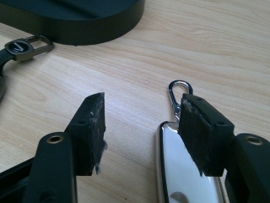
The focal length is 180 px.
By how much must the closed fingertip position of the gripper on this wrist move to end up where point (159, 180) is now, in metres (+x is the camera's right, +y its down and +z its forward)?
(0.012, 0.047, 0.012)

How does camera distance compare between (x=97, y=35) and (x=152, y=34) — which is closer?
(x=97, y=35)

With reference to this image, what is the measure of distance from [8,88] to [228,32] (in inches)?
9.60

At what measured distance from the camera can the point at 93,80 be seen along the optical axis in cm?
17.0

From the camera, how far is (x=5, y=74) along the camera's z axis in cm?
16.4

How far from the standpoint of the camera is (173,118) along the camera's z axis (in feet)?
0.522

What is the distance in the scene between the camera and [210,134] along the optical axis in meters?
0.074

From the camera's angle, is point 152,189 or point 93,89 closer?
point 152,189

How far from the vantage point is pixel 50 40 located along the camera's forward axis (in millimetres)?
185

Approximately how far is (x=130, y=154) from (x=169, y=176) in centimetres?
3.2

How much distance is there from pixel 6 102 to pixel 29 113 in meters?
0.024

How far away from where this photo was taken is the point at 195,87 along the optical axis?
177 millimetres

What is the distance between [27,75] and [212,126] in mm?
163

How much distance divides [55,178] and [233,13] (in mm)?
280

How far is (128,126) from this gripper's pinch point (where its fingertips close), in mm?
42

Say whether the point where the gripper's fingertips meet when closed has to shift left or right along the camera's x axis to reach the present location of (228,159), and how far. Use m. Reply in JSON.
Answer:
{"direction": "right", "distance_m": 0.033}

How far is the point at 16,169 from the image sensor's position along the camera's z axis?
2.50 inches

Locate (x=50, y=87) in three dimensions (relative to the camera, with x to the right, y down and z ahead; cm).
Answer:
(-7.6, -1.3, 16.1)

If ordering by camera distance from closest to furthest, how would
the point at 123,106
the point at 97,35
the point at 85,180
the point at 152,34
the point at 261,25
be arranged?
the point at 85,180 → the point at 123,106 → the point at 97,35 → the point at 152,34 → the point at 261,25

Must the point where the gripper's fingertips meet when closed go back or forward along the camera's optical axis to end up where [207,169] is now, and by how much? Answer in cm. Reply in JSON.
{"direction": "back", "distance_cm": 3.4}

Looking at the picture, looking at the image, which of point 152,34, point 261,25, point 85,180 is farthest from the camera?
point 261,25

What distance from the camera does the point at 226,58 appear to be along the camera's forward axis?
0.661 ft

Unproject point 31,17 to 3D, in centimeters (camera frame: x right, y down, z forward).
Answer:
(-9.9, -8.0, 17.0)

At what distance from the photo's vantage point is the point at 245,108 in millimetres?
171

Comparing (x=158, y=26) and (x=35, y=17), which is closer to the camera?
(x=35, y=17)

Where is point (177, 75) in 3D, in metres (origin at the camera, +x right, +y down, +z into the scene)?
(0.042, -0.026, 0.183)

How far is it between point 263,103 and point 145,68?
116 mm
